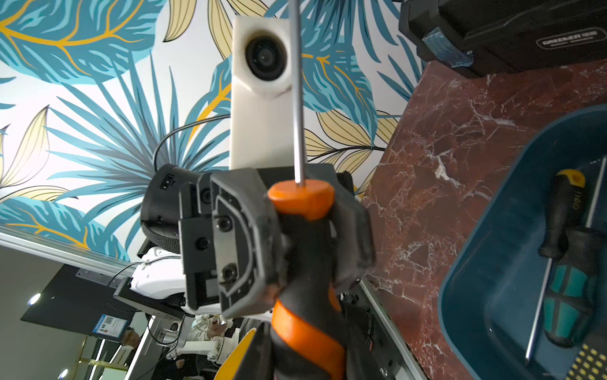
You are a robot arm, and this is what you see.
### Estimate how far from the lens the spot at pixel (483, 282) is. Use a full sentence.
The spot at pixel (483, 282) is at a depth of 10.7 inches.

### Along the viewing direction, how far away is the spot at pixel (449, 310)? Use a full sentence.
Seen from the camera, the spot at pixel (449, 310) lies at a depth of 10.5 inches.

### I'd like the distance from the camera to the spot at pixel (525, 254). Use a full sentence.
Looking through the camera, the spot at pixel (525, 254) is about 10.2 inches away.

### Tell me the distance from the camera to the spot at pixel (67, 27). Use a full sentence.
The estimated depth of the spot at pixel (67, 27) from the camera is 21.0 inches.

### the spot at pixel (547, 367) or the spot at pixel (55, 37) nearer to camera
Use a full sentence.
Checking the spot at pixel (547, 367) against the spot at pixel (55, 37), the one with less depth is the spot at pixel (547, 367).

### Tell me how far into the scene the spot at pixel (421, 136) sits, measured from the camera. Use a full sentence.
The spot at pixel (421, 136) has a depth from the camera of 20.6 inches.

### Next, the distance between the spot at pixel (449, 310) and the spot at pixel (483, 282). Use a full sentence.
Measured point to point, the spot at pixel (449, 310) and the spot at pixel (483, 282) are 2.0 inches apart.

